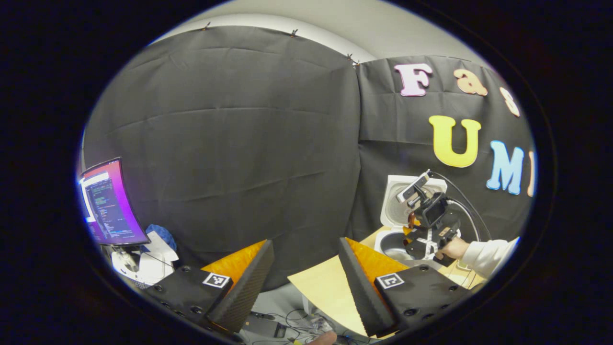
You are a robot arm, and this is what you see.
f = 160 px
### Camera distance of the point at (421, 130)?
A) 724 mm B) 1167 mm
A) 724 mm

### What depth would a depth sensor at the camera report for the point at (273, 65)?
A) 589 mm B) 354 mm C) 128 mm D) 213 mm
A) 589 mm

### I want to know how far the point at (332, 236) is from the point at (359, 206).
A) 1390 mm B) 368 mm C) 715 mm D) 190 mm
B) 368 mm

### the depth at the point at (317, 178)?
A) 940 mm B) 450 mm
A) 940 mm

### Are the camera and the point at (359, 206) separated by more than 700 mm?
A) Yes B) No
A) Yes

